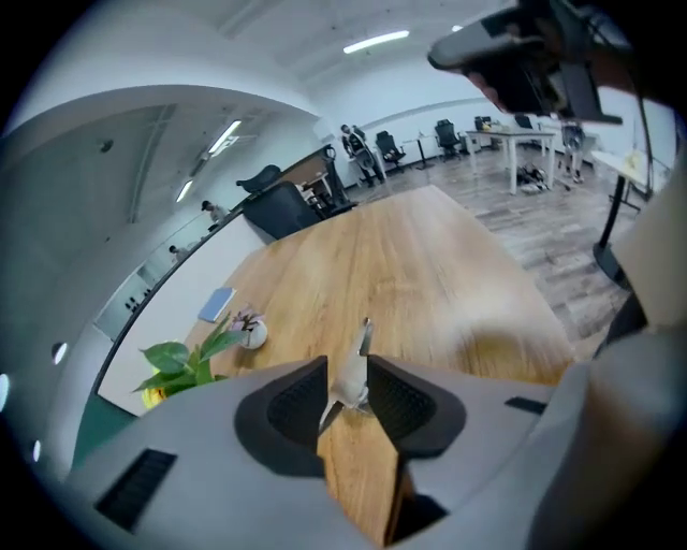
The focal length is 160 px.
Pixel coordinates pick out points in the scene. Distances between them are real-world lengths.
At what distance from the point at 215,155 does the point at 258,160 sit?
1.339 m

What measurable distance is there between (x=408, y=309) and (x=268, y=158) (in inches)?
224.78

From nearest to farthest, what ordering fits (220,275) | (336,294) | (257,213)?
(336,294), (220,275), (257,213)

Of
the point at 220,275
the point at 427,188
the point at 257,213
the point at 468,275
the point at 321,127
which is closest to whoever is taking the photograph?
the point at 468,275

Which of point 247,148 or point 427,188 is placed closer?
point 427,188

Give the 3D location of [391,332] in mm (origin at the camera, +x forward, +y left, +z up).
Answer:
(218, -67, -82)

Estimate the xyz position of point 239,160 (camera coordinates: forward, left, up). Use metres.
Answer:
(3.883, 3.233, 3.558)

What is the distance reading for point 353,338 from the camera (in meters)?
0.235

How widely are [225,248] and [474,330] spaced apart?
996mm

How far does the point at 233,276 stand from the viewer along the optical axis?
700mm

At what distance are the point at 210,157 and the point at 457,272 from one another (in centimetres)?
541.5

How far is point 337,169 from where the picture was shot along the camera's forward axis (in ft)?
13.427

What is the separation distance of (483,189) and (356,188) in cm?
309.8

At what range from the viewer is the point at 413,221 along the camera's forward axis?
39.6 centimetres

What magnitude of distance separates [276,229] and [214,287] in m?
0.531

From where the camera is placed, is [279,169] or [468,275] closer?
[468,275]

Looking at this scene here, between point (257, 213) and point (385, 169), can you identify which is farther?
point (385, 169)

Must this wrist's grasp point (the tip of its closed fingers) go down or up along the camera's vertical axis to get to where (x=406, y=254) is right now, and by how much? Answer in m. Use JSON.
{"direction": "up", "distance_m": 0.097}

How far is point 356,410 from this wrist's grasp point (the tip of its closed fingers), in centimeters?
12.0

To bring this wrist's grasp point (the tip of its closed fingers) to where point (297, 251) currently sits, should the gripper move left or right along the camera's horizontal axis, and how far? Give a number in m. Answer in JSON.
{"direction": "left", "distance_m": 0.173}

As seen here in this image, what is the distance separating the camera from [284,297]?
1.275ft

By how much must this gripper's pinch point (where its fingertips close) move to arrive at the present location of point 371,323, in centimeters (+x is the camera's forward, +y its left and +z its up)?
(13.2, -3.5, -2.2)

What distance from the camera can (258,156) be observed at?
391.8 centimetres

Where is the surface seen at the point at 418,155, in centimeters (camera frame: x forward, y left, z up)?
(362.2, -203.5, 330.1)

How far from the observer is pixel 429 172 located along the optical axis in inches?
114.56

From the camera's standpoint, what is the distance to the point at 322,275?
39.0 centimetres

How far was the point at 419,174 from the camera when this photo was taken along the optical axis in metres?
3.048
